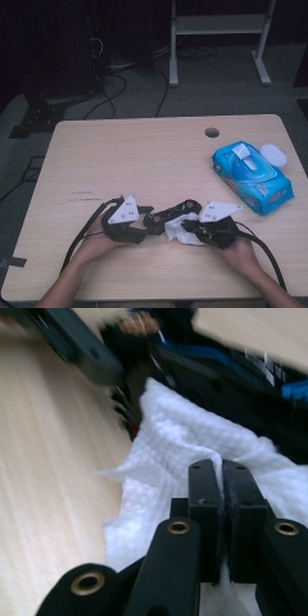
Distance of the crumpled white wipe at <186, 448> from the lens?
A) 9.6 cm B) 4.5 cm

A

quick q: point <271, 571> farther from cam than point <82, 538>?
A) Yes B) No

B

Distance from point <152, 590> to point <271, 571>?
A) 2.9 cm B) 6.3 cm

A

